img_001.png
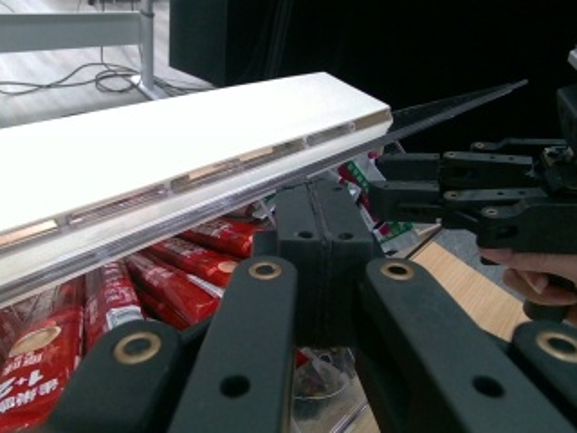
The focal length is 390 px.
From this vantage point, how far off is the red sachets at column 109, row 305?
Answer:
around 14.1 cm
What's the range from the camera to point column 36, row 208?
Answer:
around 13.7 cm
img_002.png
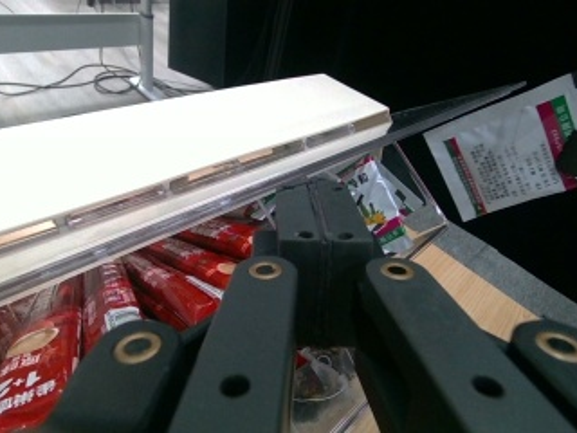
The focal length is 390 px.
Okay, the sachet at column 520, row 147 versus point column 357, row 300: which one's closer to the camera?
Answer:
point column 357, row 300
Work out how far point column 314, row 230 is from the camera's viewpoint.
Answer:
around 9.4 cm
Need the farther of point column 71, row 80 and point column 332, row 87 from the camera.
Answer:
point column 71, row 80
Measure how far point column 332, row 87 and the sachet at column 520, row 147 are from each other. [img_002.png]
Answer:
around 12.9 cm
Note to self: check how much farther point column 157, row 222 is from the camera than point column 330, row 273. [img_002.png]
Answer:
around 6.8 cm
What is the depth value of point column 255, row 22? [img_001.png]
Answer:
around 160.1 cm
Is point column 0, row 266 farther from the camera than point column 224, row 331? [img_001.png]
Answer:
yes
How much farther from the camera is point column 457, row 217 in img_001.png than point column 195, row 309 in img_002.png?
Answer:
6.7 cm
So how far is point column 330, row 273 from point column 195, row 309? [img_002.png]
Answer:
around 6.4 cm
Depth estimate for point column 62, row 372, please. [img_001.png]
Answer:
around 11.2 cm
